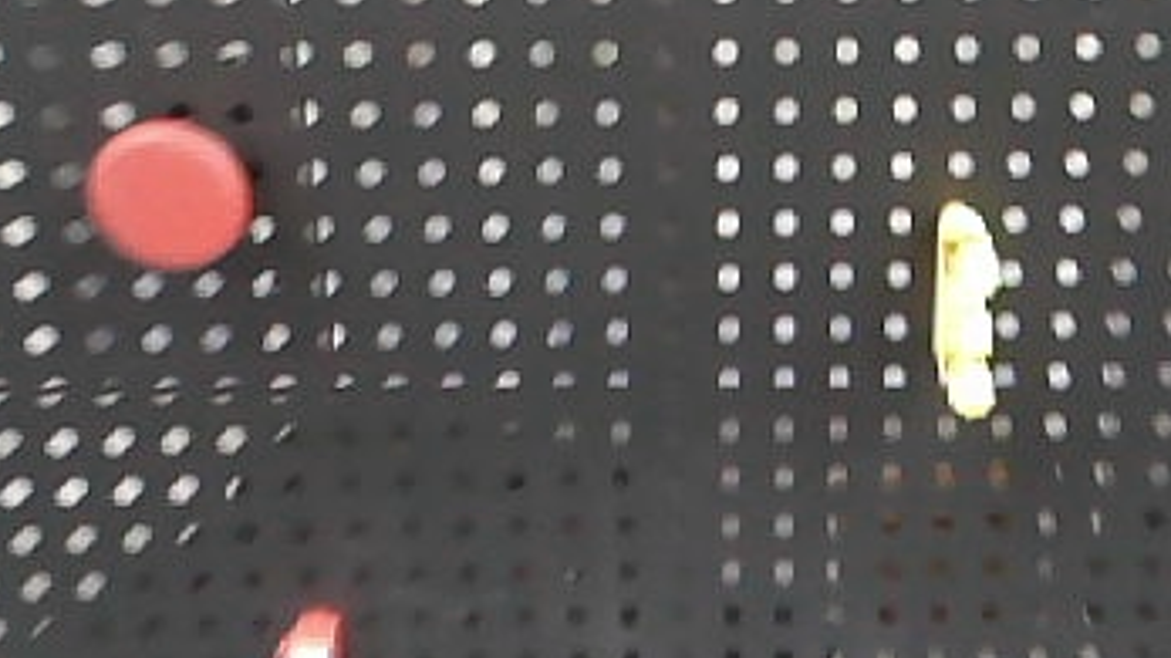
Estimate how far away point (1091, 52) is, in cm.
43.8
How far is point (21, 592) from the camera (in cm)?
50.3
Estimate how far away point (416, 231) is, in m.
0.452
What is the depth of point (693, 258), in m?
0.462
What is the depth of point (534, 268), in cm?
46.1
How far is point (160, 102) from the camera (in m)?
0.439
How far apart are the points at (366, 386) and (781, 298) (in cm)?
12.1
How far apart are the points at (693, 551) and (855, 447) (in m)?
0.060
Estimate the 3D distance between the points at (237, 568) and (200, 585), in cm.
1.4
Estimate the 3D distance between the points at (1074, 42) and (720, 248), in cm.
11.0
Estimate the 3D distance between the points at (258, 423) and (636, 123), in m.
0.141
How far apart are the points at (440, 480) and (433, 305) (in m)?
0.057
